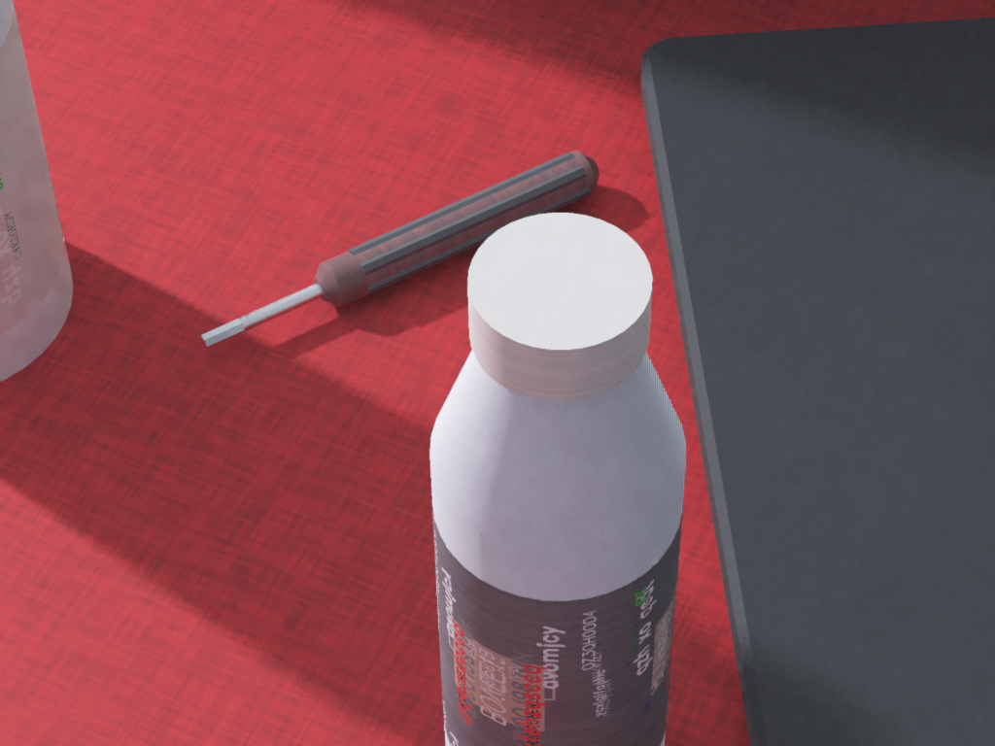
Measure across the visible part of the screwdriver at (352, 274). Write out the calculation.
True size ≈ 10.7 cm
Edges: (202, 342), (596, 165)
Apparent size = sqrt((596 - 202)^2 + (342 - 165)^2) = 432 px
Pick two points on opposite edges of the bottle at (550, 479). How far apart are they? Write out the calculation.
True size ≈ 4.4 cm
Edges: (431, 479), (684, 479)
Apparent size = 684 - 431 = 253 px
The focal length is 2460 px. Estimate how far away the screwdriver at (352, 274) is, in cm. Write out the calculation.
Depth = focal length * true size / apparent size = 2460 * 10.7 / 432 = 60.9 cm
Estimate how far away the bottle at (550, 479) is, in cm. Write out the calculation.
Depth = focal length * true size / apparent size = 2460 * 4.4 / 253 = 42.8 cm
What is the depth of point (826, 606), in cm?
51.8
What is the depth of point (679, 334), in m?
0.58
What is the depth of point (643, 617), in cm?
44.4
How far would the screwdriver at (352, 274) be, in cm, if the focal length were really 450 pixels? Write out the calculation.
Depth = focal length * true size / apparent size = 450 * 10.7 / 432 = 11.1 cm
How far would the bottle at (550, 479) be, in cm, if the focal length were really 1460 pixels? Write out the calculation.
Depth = focal length * true size / apparent size = 1460 * 4.4 / 253 = 25.4 cm
